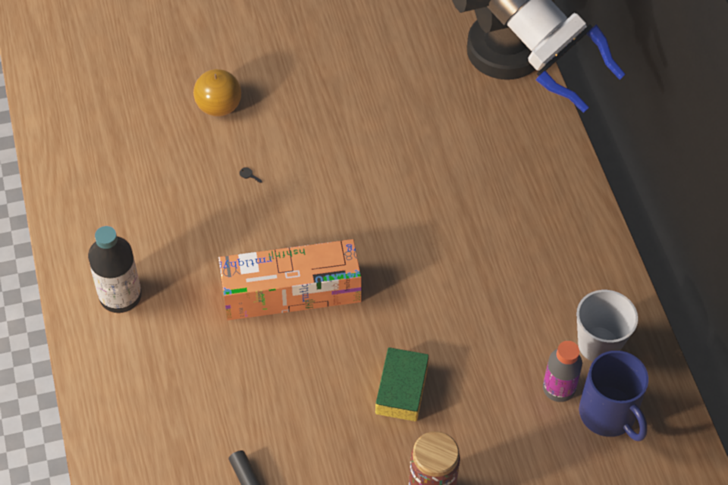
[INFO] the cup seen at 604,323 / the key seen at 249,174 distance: 60 centimeters
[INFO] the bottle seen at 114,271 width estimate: 6 centimeters
